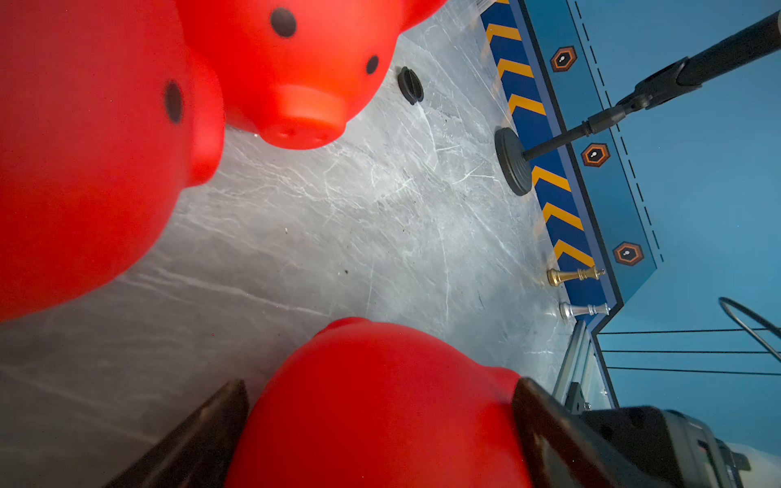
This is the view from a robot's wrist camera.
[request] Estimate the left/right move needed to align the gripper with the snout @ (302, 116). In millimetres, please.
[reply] Left 30 millimetres
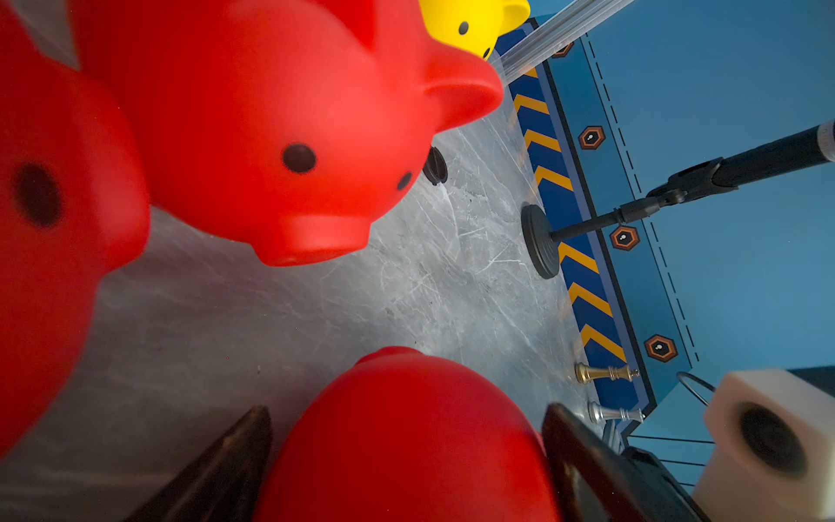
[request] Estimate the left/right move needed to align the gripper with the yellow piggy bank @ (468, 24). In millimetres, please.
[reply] Right 42 millimetres
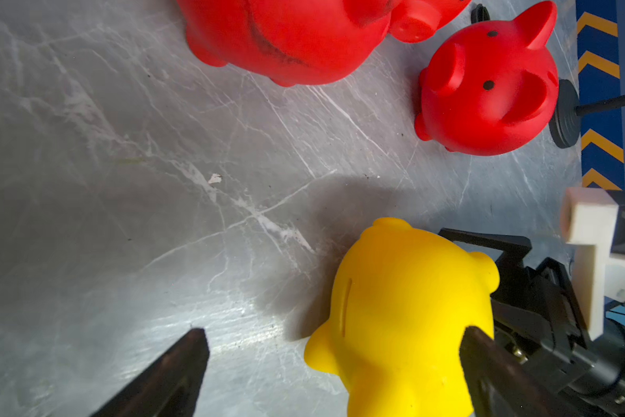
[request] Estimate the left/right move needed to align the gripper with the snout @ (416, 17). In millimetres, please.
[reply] Right 56 millimetres
